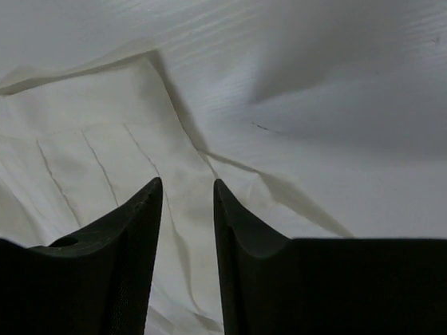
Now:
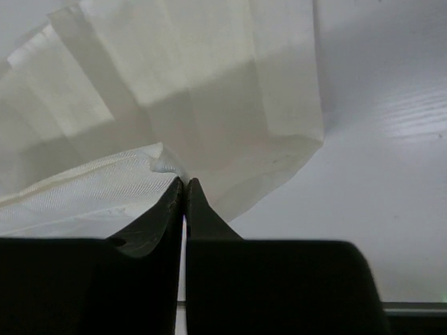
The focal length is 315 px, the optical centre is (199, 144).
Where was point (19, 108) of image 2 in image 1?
out of view
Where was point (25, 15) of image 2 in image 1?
out of view
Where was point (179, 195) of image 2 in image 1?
on the gripper
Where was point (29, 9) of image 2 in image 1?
out of view
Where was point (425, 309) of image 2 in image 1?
out of view
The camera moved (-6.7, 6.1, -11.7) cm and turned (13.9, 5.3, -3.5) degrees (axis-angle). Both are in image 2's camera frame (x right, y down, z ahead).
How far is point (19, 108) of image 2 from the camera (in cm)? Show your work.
Match in image 1: out of view, so can't triangulate
Estimated depth ≈ 37.1 cm
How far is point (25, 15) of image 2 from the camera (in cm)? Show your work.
Match in image 1: out of view, so can't triangulate
Estimated depth ≈ 31.6 cm
